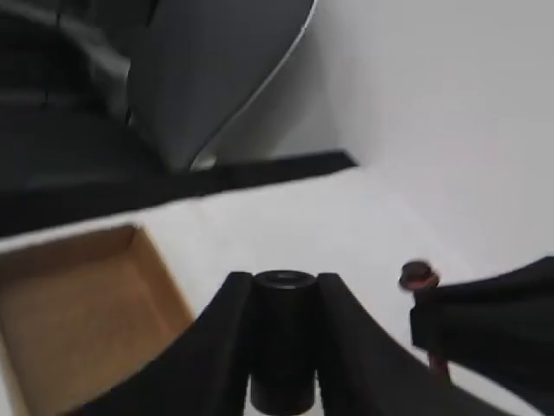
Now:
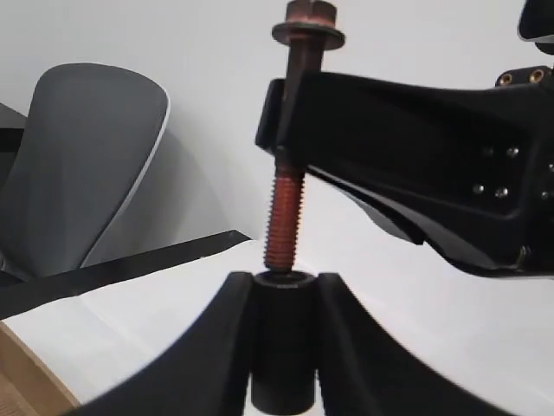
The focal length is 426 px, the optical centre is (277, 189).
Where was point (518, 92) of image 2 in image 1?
moved
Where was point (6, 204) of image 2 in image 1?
[139, 68]
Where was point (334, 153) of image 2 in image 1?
moved
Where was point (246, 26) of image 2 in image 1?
out of view
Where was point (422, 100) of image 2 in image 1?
moved
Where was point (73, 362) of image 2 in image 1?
[192, 266]
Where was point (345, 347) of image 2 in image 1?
on the gripper
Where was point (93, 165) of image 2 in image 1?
[223, 54]
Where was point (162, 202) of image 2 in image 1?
[279, 99]
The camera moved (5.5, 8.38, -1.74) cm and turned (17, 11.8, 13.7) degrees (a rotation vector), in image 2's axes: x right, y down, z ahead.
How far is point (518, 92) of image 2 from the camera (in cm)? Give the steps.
Match in image 1: it moved, so can't triangulate
Estimated depth: about 11.6 cm
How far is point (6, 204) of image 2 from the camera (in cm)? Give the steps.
Match in image 1: (139, 68)
Lens distortion: small
Corrected for the turn = (139, 68) rotated by (-17, -11.8, -13.7) degrees = (28, 241)
Parallax in y = 241 - 204 = 37 px
Pixels from centre = 241 - 189 = 52 px
Depth = (focal length * move down - pixels from centre * move ahead) / parallax = (426 * 8.38 - 52 * (-1.74)) / 37 = (3569.88 - (-90.48)) / 37 = 3660.36 / 37 = 98.9 cm
